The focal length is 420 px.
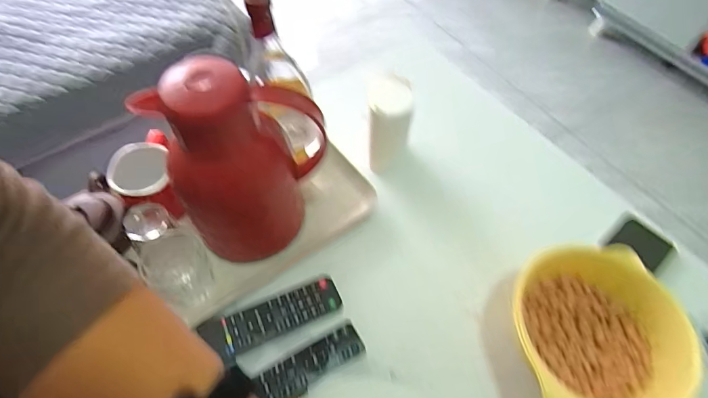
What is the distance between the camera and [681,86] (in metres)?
1.407

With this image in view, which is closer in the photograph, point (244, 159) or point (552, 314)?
point (244, 159)

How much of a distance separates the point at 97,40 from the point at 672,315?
1084 mm

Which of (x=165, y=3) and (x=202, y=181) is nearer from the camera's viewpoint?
(x=202, y=181)

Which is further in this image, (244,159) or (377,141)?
(377,141)

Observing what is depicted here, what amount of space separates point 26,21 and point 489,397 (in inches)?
46.03

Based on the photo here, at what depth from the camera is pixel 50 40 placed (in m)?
0.886

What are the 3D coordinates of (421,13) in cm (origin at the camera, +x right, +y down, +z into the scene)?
(26.4, -72.9, 164.1)

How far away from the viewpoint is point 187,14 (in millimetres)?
945

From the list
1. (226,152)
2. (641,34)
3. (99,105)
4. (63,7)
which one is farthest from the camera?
(641,34)

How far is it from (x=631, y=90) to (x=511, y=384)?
133.5 centimetres

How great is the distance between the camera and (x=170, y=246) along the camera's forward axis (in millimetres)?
494

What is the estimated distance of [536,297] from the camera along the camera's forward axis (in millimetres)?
478

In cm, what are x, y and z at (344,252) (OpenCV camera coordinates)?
(-1.3, 7.1, 55.6)

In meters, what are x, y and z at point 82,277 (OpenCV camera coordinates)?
(-0.130, 0.038, 0.200)

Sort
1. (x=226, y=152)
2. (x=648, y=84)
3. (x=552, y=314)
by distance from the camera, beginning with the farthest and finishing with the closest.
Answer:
(x=648, y=84), (x=552, y=314), (x=226, y=152)

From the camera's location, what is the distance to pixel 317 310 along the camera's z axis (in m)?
0.507

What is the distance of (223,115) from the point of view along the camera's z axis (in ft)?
1.259

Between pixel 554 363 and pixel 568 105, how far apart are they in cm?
122.9

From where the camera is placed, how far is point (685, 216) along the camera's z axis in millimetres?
1152

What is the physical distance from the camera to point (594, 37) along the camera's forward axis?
5.648 feet

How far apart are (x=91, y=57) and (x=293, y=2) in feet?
3.164

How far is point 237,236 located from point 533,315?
0.349 m
